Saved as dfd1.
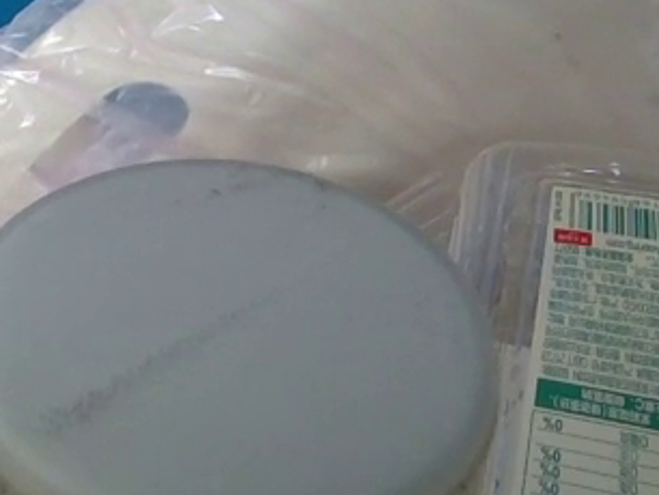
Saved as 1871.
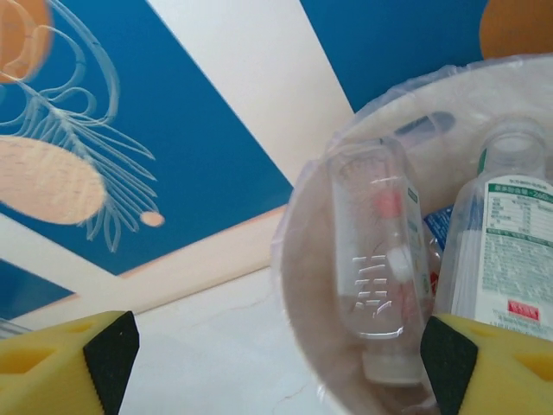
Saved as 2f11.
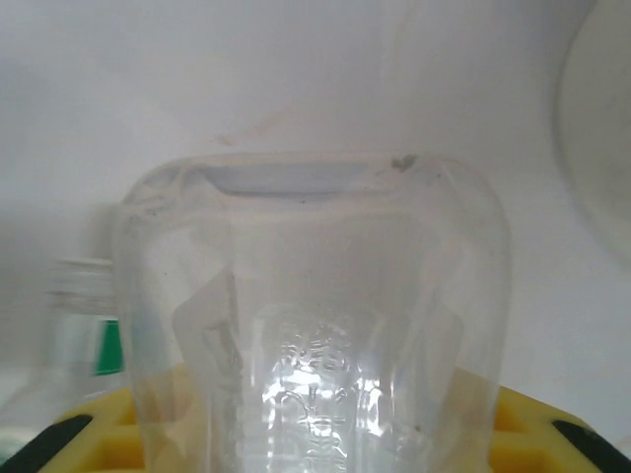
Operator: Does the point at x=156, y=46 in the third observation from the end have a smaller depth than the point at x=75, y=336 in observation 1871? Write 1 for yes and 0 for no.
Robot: 0
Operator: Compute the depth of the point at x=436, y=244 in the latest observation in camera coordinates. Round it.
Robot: 21 cm
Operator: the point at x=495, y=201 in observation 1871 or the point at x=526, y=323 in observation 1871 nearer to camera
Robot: the point at x=526, y=323 in observation 1871
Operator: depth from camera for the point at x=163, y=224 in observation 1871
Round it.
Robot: 56 cm
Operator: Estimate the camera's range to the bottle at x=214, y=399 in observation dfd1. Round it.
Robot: 6 cm
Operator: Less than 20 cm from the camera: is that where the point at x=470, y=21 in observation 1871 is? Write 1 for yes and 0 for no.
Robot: 0
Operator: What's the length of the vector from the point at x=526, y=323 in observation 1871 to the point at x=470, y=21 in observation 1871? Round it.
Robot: 32 cm
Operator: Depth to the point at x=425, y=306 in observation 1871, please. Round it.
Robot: 21 cm
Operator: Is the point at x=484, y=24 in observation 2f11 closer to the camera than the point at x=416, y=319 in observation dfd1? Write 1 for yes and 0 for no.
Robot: 0
